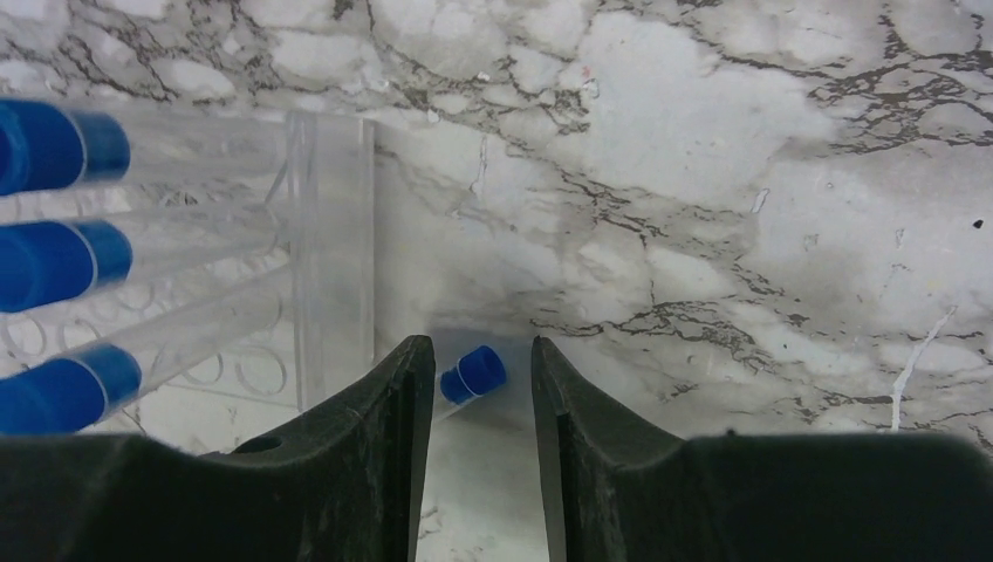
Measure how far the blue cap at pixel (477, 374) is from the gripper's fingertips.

8 mm

